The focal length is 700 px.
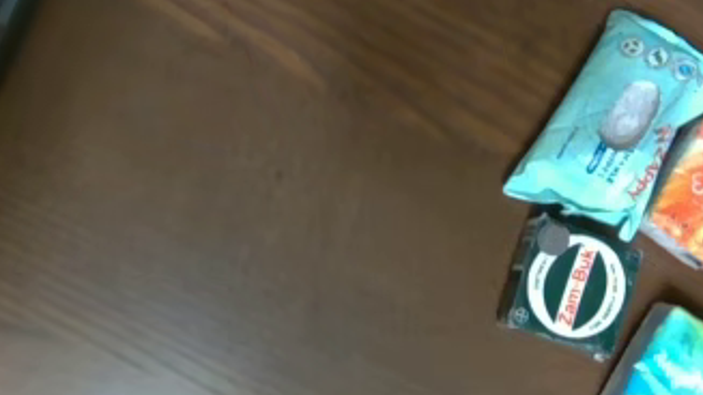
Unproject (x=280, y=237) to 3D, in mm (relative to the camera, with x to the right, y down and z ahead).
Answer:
(-39, 22, 385)

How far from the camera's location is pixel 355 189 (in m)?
0.39

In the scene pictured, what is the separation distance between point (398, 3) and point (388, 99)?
0.182 feet

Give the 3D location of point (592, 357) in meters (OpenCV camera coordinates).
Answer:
(0.140, 0.093, 0.396)

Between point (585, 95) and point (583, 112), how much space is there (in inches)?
0.42

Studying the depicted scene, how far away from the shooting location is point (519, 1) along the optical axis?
1.343 feet

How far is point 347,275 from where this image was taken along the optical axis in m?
0.39

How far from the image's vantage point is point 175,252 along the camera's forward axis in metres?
0.38

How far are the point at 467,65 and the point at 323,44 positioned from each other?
0.08m

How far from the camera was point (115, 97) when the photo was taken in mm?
382

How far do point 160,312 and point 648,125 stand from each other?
279mm

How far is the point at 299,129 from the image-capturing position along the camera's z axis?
39.1cm

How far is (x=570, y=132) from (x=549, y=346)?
12.3 cm

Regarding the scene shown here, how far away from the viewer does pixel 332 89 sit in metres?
0.39

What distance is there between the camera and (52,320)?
371 millimetres

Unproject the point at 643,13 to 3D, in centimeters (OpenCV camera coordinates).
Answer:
(17.4, -10.9, 41.6)

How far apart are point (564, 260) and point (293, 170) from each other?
0.16 metres

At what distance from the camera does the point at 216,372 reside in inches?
14.82

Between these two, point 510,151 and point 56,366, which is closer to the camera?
point 56,366
